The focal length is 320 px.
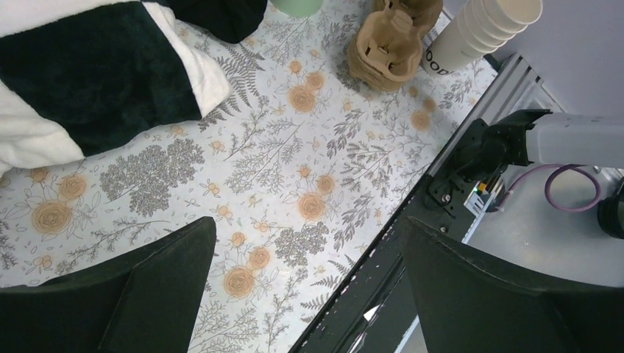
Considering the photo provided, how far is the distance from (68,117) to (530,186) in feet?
2.460

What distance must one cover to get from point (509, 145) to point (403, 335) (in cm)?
32.2

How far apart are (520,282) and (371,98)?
50.6 cm

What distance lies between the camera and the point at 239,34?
46.6 cm

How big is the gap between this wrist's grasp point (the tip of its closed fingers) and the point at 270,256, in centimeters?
31.3

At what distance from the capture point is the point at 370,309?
1.546 feet

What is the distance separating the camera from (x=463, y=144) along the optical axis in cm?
57.3

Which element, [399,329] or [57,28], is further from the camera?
[399,329]

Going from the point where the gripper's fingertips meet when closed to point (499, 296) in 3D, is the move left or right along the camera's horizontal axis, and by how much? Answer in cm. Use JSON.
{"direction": "right", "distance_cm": 4.5}

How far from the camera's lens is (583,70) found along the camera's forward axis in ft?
2.067

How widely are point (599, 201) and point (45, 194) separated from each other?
983 millimetres

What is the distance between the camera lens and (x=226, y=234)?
43.2cm

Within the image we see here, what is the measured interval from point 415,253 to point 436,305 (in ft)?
0.081

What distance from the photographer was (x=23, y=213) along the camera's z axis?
36.7 cm

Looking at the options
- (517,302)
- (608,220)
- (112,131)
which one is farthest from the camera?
(608,220)

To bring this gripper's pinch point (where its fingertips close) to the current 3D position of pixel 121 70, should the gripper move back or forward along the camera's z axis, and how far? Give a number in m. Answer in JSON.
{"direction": "forward", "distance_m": 0.179}

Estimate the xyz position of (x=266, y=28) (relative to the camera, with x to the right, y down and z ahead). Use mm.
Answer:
(-76, -246, 511)

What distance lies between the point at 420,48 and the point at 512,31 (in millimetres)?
127

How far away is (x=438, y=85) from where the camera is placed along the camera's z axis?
599 millimetres

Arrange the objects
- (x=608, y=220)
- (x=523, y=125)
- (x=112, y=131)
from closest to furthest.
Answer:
(x=112, y=131) < (x=523, y=125) < (x=608, y=220)

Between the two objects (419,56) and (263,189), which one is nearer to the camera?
(263,189)

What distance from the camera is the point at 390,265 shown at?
497 millimetres

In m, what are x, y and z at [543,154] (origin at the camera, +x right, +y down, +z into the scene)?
(0.309, -0.034, 0.420)

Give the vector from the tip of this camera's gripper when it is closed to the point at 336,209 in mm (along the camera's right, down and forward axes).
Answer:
(38, 27, 339)

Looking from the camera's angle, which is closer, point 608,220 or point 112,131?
point 112,131

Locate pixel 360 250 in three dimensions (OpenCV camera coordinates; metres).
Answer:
(0.072, 0.109, 0.487)

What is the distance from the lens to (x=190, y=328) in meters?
0.119
